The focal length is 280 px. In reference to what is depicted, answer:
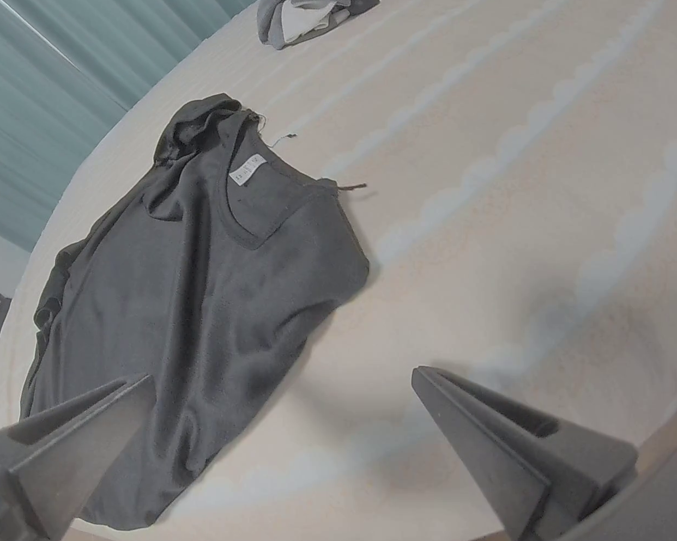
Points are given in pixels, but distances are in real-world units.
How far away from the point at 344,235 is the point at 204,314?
105 mm

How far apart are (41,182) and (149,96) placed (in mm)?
1291

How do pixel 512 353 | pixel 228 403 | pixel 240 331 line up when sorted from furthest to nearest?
pixel 240 331, pixel 228 403, pixel 512 353

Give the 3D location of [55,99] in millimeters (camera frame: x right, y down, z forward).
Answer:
(-1524, -926, 868)

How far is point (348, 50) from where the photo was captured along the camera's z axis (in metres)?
0.25

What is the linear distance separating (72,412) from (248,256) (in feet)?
0.44

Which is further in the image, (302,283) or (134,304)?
(134,304)

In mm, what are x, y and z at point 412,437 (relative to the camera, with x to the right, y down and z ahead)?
(32, 67, 108)

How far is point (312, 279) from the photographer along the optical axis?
0.449 feet

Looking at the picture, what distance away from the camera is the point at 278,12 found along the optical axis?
12.71 inches

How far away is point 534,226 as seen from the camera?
0.12m

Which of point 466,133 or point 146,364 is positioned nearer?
point 466,133

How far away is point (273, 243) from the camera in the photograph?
6.54 inches

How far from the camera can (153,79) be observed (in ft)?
3.55

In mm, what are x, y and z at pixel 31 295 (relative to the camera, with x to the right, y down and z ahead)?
(-753, 93, 447)

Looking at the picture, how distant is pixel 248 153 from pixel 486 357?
236 mm

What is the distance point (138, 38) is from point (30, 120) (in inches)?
33.78

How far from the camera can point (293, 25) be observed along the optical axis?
0.30m

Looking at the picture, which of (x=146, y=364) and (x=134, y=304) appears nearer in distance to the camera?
(x=146, y=364)

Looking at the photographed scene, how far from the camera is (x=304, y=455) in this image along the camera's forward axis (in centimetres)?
11.8

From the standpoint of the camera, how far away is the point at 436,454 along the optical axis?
0.336 feet

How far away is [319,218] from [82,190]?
90.8 centimetres

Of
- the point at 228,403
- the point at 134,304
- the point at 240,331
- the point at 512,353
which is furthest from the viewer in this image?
the point at 134,304
